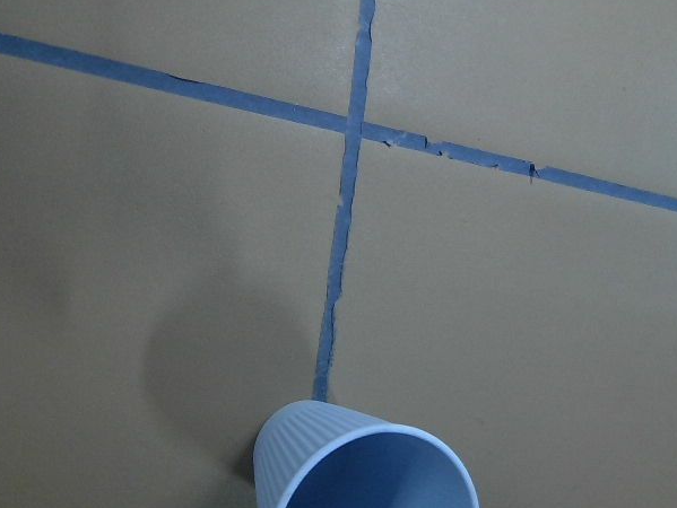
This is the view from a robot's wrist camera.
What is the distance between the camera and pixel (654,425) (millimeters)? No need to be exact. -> 368 millimeters
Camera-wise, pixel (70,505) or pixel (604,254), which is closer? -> pixel (70,505)
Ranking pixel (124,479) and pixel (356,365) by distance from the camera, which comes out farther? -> pixel (356,365)
